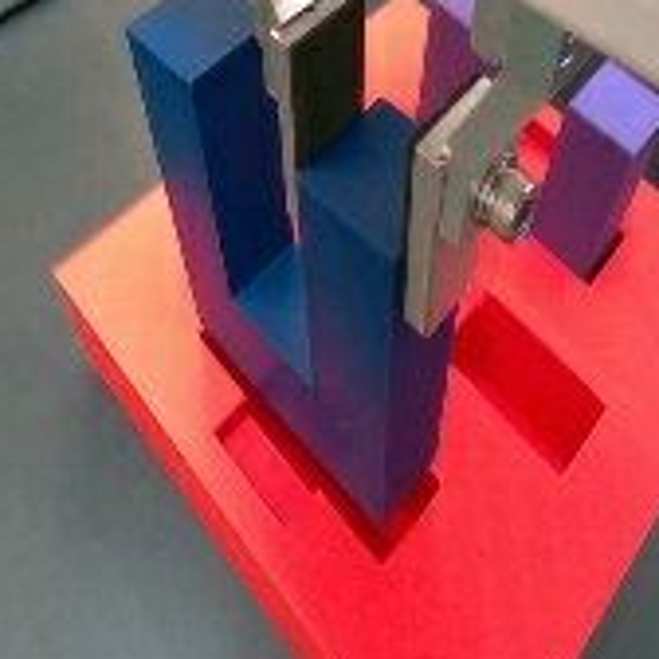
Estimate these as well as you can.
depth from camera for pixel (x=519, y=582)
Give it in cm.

It's roughly 21.0 cm from the lens.

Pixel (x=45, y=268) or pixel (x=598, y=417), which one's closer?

Pixel (x=598, y=417) sits closer.

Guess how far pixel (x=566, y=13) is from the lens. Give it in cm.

The depth is 6.9 cm.

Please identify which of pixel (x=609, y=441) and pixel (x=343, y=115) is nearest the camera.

It's pixel (x=343, y=115).

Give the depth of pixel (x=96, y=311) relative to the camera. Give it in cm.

The camera is 25.7 cm from pixel (x=96, y=311).

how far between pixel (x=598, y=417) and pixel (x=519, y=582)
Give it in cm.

Roughly 7.1 cm.

